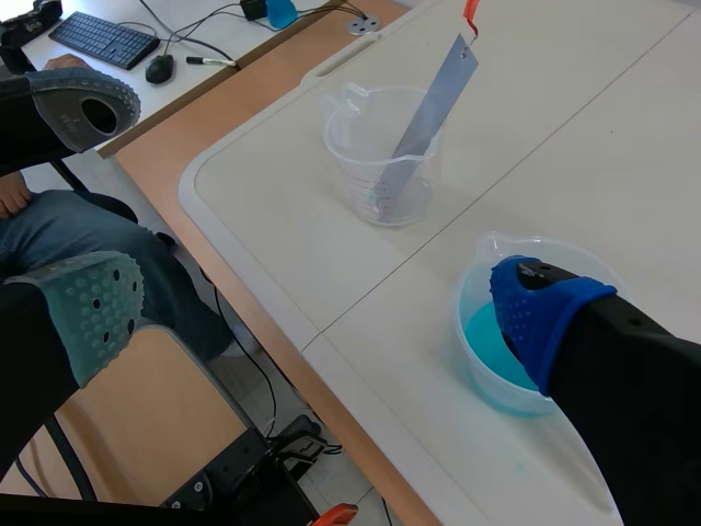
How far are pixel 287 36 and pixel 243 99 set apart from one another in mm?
227

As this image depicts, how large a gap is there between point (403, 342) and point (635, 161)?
0.266 metres

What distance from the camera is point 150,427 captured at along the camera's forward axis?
0.548m

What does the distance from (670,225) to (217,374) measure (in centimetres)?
130.3

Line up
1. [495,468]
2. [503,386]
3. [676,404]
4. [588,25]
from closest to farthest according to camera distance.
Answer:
[676,404], [503,386], [495,468], [588,25]

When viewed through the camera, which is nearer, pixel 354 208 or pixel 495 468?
pixel 495 468

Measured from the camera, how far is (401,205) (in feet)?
1.177

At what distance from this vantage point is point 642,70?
0.433m

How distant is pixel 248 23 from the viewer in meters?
1.041

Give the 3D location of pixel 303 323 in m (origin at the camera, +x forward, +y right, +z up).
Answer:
(0.352, -0.043, -0.052)

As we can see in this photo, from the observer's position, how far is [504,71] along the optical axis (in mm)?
470

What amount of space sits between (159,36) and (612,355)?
1.296m

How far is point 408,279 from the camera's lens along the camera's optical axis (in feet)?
1.174

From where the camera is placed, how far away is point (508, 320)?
10.6cm

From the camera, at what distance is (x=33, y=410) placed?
0.284 ft

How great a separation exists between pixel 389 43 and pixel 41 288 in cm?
53.5

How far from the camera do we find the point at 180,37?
1.060m

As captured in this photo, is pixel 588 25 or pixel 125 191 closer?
pixel 588 25

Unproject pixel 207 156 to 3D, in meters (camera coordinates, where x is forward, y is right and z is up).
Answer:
(0.475, -0.166, 0.116)

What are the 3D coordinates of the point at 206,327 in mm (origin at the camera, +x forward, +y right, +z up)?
(1271, -446, -197)

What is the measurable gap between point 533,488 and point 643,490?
23.1 cm

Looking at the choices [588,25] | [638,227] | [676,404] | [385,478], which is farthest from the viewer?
[588,25]

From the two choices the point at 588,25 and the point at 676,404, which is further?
the point at 588,25
